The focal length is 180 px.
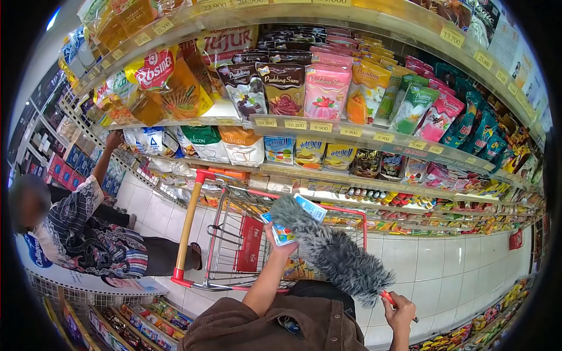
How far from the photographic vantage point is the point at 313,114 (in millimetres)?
385

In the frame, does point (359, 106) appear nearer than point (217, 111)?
Yes

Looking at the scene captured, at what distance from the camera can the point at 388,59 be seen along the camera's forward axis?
306 millimetres

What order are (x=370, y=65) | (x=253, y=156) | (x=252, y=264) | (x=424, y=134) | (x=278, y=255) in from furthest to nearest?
1. (x=252, y=264)
2. (x=253, y=156)
3. (x=278, y=255)
4. (x=424, y=134)
5. (x=370, y=65)

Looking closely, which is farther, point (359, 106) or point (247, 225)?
point (247, 225)

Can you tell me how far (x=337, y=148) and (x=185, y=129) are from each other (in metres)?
0.519

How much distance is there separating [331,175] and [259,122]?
0.331 m

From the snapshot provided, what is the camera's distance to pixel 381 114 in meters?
0.425

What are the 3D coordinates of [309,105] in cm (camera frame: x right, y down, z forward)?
(5.6, -14.5, 36.6)

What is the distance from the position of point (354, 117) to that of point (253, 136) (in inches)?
11.89

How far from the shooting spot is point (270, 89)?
1.141 feet

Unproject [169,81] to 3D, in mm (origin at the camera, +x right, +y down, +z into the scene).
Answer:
(-285, -228, 341)

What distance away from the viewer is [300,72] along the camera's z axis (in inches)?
11.73

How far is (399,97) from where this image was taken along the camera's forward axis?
0.336m

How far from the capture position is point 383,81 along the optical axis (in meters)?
0.294

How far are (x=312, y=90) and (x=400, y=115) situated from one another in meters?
0.217

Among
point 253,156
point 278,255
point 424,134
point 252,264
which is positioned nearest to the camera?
point 424,134

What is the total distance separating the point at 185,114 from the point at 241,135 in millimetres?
182

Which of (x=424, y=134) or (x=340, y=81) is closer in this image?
(x=340, y=81)

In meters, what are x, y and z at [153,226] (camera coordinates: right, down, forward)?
(-1.474, 0.615, 1.587)

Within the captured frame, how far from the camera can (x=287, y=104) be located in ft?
1.220

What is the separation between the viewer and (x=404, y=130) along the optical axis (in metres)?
0.368

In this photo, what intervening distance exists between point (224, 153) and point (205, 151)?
72 millimetres
